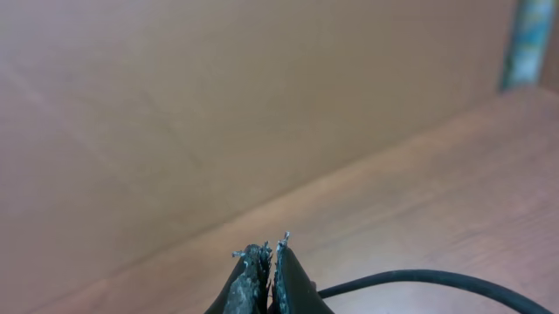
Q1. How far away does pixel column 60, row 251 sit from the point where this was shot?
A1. 0.632 metres.

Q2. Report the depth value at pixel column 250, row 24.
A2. 0.440 metres.

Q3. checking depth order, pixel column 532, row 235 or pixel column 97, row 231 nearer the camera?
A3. Pixel column 532, row 235.

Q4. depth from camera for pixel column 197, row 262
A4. 0.639 metres.

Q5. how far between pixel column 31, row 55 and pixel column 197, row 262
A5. 0.483 metres.

